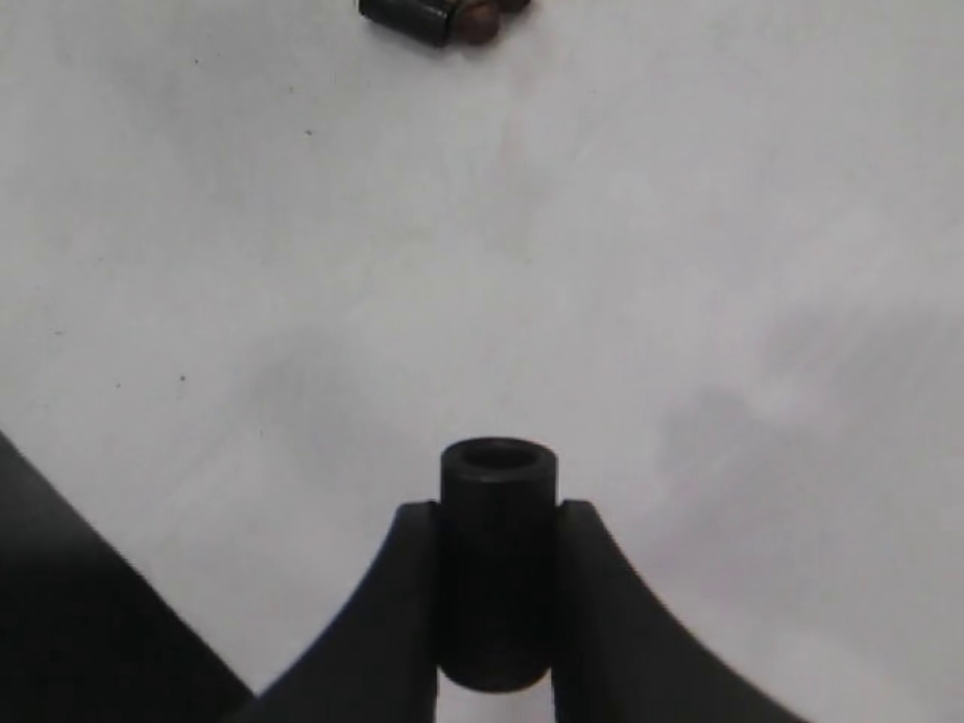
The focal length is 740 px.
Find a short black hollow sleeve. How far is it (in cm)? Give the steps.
Position in the image: (497, 580)
Opposite edges: (497, 437), (497, 692)
Apparent size = 692 - 437 = 255 px
Physical size ≈ 3.6 cm
Depth = focal length × physical size / apparent size = 740 × 3.6 / 255 = 10.4 cm
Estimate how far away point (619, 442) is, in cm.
28.2
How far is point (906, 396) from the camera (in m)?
0.287
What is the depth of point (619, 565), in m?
0.097
